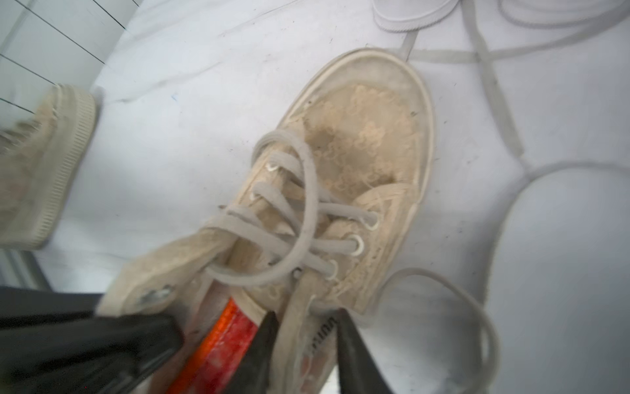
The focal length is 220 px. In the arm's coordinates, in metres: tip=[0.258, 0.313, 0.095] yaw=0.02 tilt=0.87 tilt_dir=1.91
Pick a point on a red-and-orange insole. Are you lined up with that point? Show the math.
Red-and-orange insole: pixel (231, 340)
Where the gripper would land, going straight down: (308, 322)
Gap right in the picture ≈ -0.034 m
Gap up in the picture ≈ -0.008 m
Picture right, in the arm's axes = (cos(yaw), sin(yaw)) = (cos(0.02), sin(0.02)) = (1.000, 0.020)
Picture up, in the arm's axes = (-sin(yaw), cos(yaw)) = (-0.020, 1.000)
Move = gap right × picture right + gap up × picture up = -0.034 × (1.000, 0.020) + (-0.008) × (-0.020, 1.000) = (-0.034, -0.009) m
Target = tip + move = (0.258, 0.313) + (-0.034, -0.009) = (0.224, 0.304) m
Length of the move = √((-0.034)² + (-0.009)²) = 0.035 m
Lined up (within 0.02 m)? 0.035 ≥ 0.02, so no
